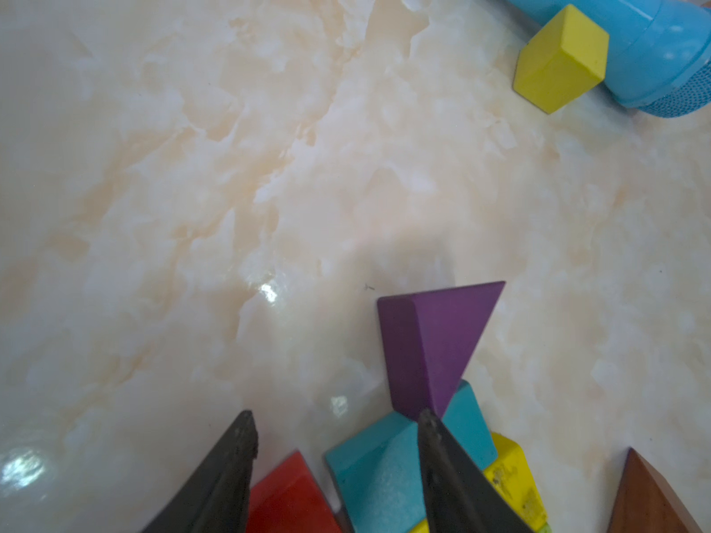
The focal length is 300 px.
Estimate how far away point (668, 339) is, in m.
0.179
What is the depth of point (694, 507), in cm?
16.5
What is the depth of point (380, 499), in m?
0.099
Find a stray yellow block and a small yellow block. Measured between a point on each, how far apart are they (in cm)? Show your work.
Stray yellow block: pixel (510, 476), depth ≈ 11.5 cm
Small yellow block: pixel (561, 69), depth ≈ 15.2 cm
Difference across the image ≈ 17.5 cm
Depth difference = 15.2 − 11.5 = 3.7 cm
Total distance = √(difference across the image² + depth difference²) = √(17.5² + 3.7²) = 17.9 cm
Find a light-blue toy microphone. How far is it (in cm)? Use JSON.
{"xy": [673, 56], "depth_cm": 15.7}
